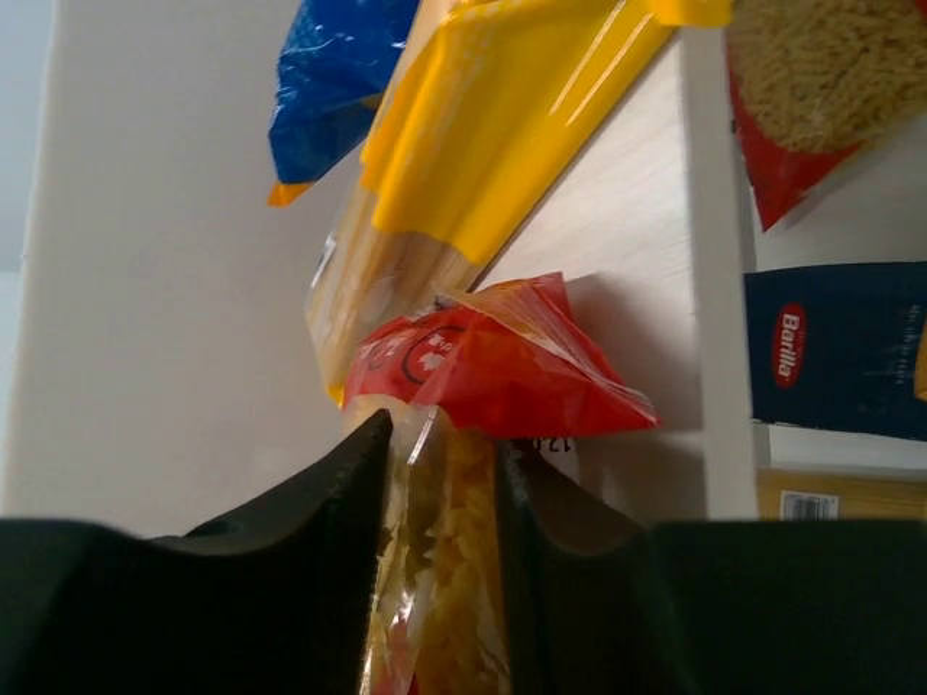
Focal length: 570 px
From the tips of the fingers, how far is it to the long yellow spaghetti bag at (500,87)? Roughly is fine.
Answer: ~4 inches
